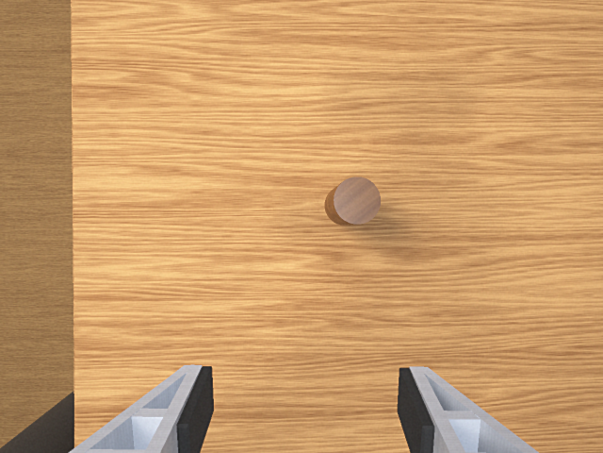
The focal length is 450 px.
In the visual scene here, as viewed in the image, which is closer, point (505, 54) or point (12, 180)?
point (505, 54)

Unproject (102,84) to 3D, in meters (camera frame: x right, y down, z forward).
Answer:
(-0.187, -0.133, 0.421)

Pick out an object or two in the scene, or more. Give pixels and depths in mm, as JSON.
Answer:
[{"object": "cylinder", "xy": [352, 202], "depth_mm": 360}]

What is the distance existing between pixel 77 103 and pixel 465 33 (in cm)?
37.8

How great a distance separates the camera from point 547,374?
0.44 meters

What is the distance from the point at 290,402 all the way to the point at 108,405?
6.68 inches

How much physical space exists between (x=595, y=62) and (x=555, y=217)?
15.9cm

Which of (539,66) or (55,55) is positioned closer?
(539,66)

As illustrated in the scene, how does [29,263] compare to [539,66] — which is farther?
[29,263]

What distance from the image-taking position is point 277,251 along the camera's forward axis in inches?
16.85

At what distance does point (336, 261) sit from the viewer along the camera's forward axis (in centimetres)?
43.1

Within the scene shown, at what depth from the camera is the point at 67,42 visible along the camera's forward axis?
3.428 feet

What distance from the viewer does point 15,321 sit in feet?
3.39

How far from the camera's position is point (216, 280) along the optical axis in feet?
1.39

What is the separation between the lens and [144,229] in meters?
0.42

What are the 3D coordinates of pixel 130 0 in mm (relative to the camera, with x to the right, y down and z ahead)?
(-161, -213, 423)

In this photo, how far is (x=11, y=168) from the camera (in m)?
1.04

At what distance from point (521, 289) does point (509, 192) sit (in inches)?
3.78
